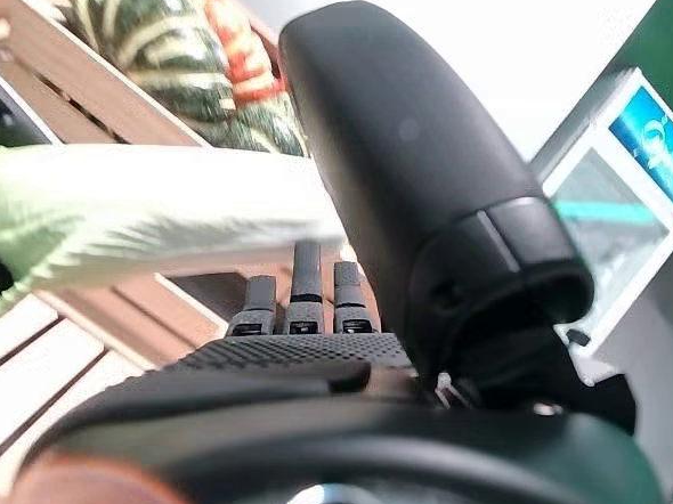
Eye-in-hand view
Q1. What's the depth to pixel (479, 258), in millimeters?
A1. 50 mm

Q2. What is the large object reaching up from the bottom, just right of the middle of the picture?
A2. The robot hand's thumb

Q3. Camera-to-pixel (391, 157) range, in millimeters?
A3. 61 mm

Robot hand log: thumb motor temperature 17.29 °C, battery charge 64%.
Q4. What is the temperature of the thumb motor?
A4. The thumb motor's temperature is 17.29 °C.

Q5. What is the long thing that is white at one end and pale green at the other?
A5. It looks like a napa cabbage.

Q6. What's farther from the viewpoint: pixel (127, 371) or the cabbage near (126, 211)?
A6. pixel (127, 371)

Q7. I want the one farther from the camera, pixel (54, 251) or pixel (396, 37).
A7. pixel (54, 251)

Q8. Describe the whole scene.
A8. A black and grey robot hand reaches toward a pale, leafy vegetable lying on wooden slats. Striped dark green and orange produce that looks like squash sits behind it. On the right is a white-framed case with a blue panel, and much of the picture is brightly lit.

